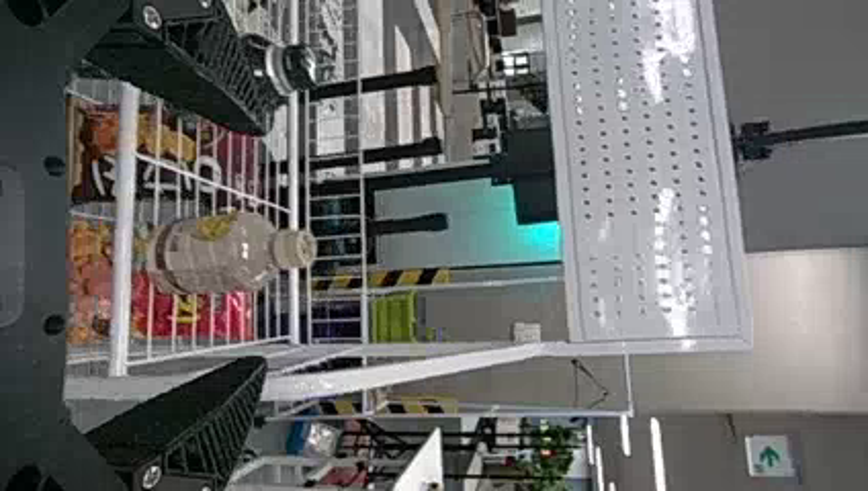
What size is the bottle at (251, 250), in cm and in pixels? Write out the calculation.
True span ≈ 12.6 cm
Edges: (147, 255), (315, 248)
Apparent span = √((315 − 147)² + (255 − 248)²) = 168 px
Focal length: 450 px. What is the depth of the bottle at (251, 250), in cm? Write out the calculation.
Depth = focal length × true span / apparent span = 450 × 12.6 / 168 = 33.8 cm
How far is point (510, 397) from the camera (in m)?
2.09
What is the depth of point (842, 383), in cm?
180.6
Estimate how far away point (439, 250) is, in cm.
228.4
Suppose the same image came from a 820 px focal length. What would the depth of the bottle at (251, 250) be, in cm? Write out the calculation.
Depth = focal length × true span / apparent span = 820 × 12.6 / 168 = 61.5 cm
